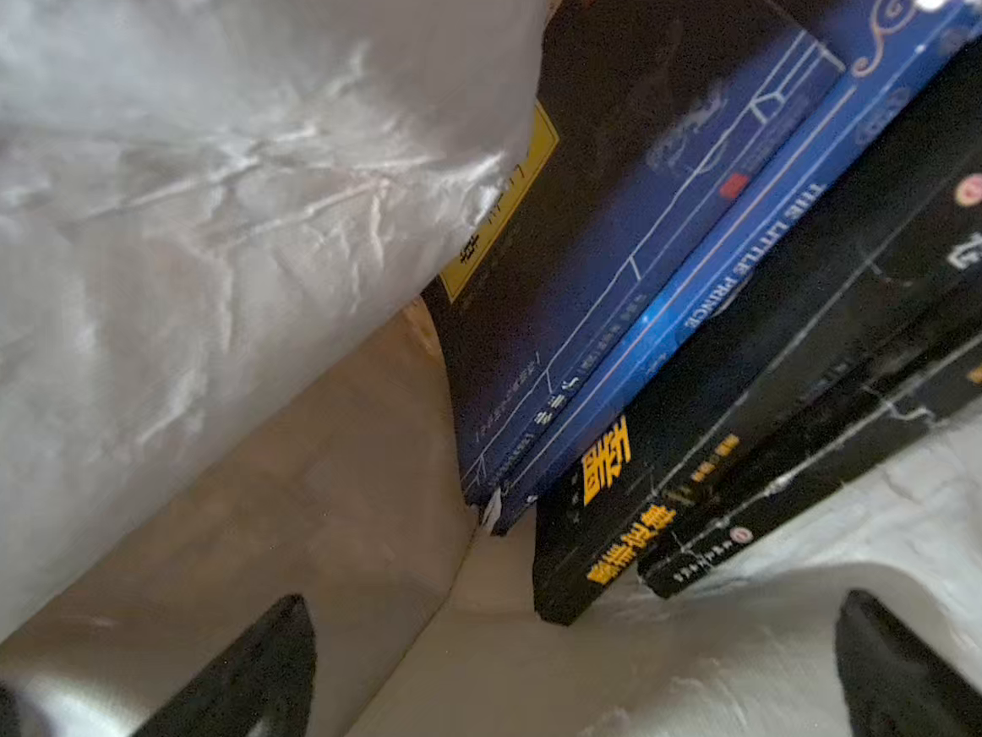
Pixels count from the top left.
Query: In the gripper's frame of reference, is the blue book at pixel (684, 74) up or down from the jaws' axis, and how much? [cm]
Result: Up 7.0 cm.
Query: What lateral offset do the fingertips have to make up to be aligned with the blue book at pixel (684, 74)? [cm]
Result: Right 3.4 cm.
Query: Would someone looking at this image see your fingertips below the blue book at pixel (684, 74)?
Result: Yes.
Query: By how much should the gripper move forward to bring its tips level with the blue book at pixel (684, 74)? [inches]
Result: Roughly 4.7 in.
